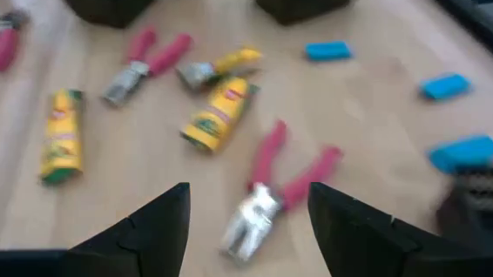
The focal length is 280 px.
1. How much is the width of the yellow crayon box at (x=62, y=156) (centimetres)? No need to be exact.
3 cm
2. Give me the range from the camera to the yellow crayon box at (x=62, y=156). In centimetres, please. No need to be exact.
25 cm
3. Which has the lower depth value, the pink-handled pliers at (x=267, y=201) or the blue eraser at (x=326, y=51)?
the pink-handled pliers
